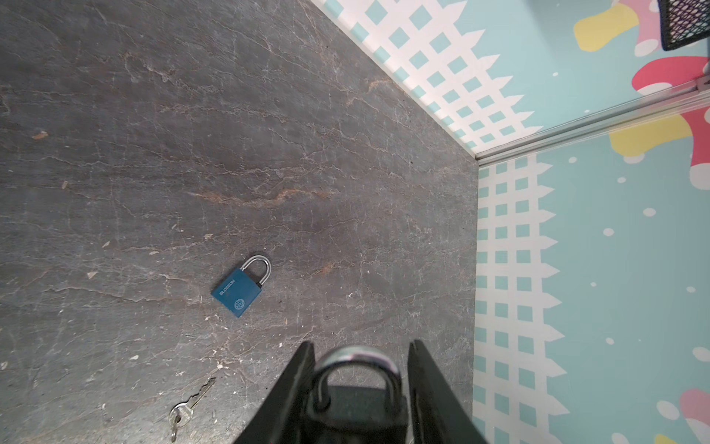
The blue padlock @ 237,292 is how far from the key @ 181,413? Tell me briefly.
My estimate is 10.9 centimetres.
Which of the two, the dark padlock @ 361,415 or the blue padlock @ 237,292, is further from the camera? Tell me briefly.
It would be the blue padlock.
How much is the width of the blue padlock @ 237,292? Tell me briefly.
Somewhere near 3.6 centimetres.
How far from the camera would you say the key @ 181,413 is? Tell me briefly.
The key @ 181,413 sits about 23.2 centimetres away.
